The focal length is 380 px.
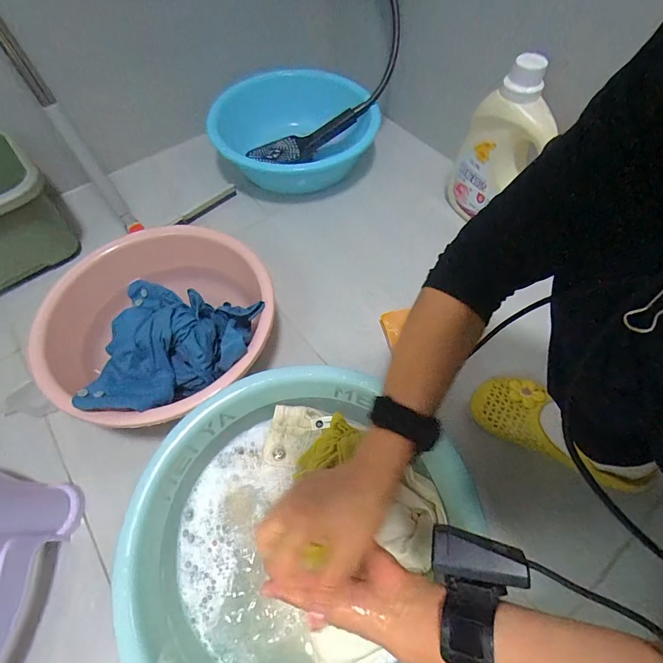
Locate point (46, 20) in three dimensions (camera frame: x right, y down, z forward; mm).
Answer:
(-402, -437, 531)

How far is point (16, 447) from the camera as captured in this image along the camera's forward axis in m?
0.568

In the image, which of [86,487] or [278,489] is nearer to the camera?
[278,489]

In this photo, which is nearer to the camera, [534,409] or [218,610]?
[218,610]

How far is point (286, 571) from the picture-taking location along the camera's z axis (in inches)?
11.50

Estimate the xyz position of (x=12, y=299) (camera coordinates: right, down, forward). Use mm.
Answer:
(-582, -58, 688)

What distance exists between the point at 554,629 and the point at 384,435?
166mm

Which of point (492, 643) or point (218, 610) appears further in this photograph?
point (218, 610)

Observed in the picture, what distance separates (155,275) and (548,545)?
725mm

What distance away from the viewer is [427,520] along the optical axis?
0.422m

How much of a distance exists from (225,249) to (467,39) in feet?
2.526

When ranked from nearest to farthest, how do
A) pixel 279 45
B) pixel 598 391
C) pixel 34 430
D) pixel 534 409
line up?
pixel 598 391 < pixel 534 409 < pixel 34 430 < pixel 279 45

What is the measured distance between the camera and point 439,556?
11.59 inches

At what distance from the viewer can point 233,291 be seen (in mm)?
684

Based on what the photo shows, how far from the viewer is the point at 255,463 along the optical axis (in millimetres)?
500

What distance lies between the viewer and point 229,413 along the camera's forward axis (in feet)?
1.581

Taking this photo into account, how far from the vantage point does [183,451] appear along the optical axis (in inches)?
18.00

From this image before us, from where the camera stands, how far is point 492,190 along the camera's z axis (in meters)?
0.708

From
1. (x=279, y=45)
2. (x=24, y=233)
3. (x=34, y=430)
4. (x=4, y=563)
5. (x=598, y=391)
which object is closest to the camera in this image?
(x=598, y=391)

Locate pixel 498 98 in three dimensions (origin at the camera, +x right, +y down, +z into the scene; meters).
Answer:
(0.268, -0.374, 0.605)

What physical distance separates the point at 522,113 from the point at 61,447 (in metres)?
0.904

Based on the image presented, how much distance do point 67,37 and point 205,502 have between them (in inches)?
27.85

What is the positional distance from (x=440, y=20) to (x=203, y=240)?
690 mm
